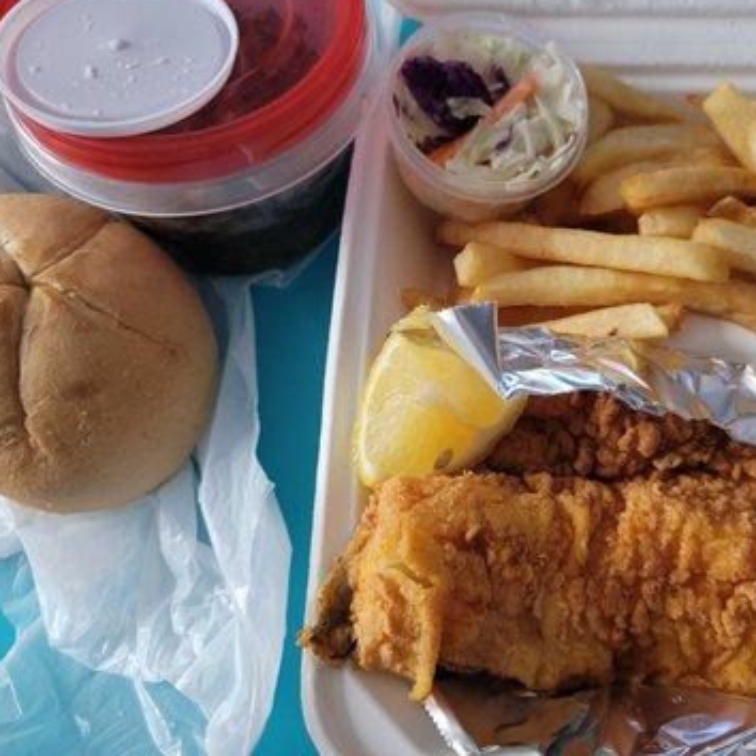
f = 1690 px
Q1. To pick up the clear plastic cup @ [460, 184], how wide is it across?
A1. 6.3 cm

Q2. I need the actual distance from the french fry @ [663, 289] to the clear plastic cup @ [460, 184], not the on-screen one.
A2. 6.8 cm

